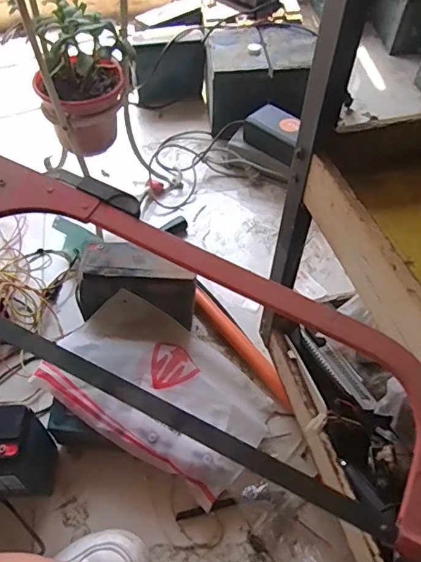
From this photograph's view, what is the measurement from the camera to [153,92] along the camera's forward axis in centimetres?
123.7

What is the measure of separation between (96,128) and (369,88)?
0.79 metres

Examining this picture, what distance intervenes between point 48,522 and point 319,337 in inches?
17.97

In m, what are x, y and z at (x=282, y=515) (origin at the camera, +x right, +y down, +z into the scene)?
(0.097, 0.322, 0.657)

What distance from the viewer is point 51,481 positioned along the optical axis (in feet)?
2.21

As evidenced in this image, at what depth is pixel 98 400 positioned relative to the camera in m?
0.67

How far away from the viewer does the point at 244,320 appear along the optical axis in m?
0.88

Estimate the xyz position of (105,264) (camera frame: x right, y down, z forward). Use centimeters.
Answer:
(-16.1, -2.4, 71.3)

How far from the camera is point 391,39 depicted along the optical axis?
54.59 inches

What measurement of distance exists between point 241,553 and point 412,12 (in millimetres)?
1343

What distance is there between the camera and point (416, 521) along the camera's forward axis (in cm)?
24.8

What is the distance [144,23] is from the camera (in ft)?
4.00

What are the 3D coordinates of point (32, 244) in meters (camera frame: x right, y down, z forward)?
(-0.387, -0.079, 1.005)

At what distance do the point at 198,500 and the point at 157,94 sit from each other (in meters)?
0.99

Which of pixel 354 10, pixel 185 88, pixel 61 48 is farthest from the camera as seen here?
pixel 185 88

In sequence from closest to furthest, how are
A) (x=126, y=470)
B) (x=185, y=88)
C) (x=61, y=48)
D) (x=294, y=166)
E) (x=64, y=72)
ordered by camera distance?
(x=294, y=166) < (x=126, y=470) < (x=61, y=48) < (x=64, y=72) < (x=185, y=88)

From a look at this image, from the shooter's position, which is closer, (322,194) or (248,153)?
(322,194)

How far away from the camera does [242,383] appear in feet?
2.51

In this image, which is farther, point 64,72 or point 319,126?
point 64,72

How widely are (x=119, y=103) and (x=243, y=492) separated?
67.1cm

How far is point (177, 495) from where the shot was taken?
2.215 feet

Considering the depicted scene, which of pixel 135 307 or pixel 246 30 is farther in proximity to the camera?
pixel 246 30

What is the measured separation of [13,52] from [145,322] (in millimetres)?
1125
